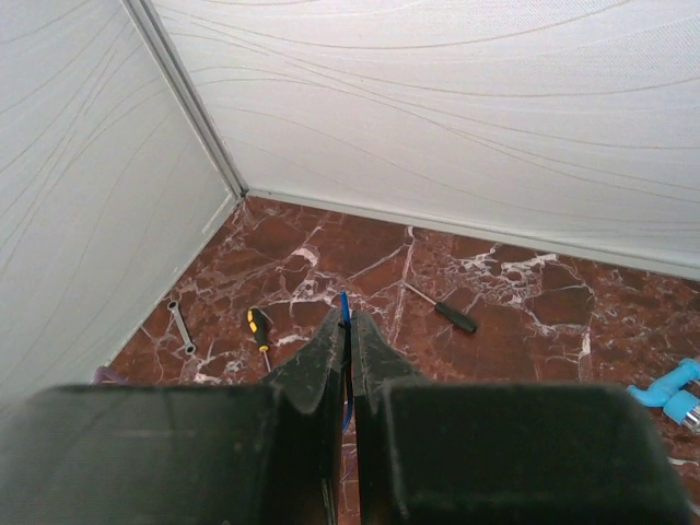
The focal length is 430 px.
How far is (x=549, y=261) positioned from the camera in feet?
2.297

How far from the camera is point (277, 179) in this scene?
945mm

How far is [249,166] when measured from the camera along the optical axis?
37.47 inches

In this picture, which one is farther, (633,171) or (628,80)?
(633,171)

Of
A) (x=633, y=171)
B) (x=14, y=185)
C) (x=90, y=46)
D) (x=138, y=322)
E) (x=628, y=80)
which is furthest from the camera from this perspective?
(x=138, y=322)

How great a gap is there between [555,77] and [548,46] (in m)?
0.040

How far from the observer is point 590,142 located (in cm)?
56.4

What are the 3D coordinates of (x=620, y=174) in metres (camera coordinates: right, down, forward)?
(0.366, -0.125, 0.581)

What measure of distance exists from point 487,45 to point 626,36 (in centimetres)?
14.7

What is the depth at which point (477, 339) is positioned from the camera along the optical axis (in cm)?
64.2

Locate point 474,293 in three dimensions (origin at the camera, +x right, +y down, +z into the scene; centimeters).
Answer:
(19.6, 4.5, 69.4)

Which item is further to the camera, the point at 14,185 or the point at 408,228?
the point at 408,228

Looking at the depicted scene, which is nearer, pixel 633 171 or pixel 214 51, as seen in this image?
pixel 633 171

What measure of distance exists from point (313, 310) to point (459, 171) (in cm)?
33.8

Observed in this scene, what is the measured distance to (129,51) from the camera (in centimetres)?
72.5

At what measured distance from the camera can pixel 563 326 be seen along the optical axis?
0.627 metres

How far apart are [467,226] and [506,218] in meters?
0.072

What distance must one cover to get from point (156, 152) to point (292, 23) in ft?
1.231

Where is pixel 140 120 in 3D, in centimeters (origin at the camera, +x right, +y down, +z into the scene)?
(-38.5, -26.3, 77.2)

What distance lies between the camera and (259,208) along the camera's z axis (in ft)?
3.105

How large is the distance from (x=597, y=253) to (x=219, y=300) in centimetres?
66.2

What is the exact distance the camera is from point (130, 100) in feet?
2.448

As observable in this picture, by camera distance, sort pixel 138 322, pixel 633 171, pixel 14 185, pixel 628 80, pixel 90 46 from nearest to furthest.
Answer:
pixel 628 80 → pixel 633 171 → pixel 14 185 → pixel 90 46 → pixel 138 322
